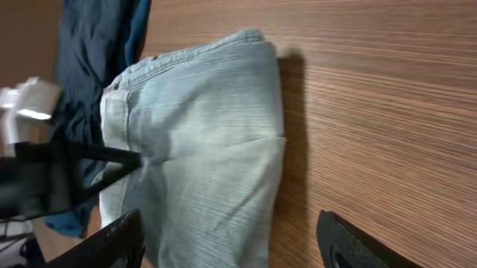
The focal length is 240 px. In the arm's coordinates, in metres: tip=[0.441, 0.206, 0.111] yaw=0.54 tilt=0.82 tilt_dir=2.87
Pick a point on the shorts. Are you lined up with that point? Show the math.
Shorts: pixel (216, 149)
Going straight down, the gripper lands at: (326, 193)
Error right in the picture: about -0.079 m
Error up in the picture: about 0.036 m
Picture right, in the arm's axes = (cos(yaw), sin(yaw)) = (cos(0.54), sin(0.54)) = (0.858, 0.514)
Picture up, in the arm's axes = (-sin(yaw), cos(yaw)) = (-0.514, 0.858)
Move = error right * picture right + error up * picture up = -0.079 * (0.858, 0.514) + 0.036 * (-0.514, 0.858) = (-0.086, -0.010) m
New position = tip + move = (0.441, 0.206) + (-0.086, -0.010) = (0.355, 0.196) m
Length of the move = sqrt((-0.086)^2 + (-0.010)^2) = 0.087 m
Lined up (within 0.02 m)? 0.087 >= 0.02, so no
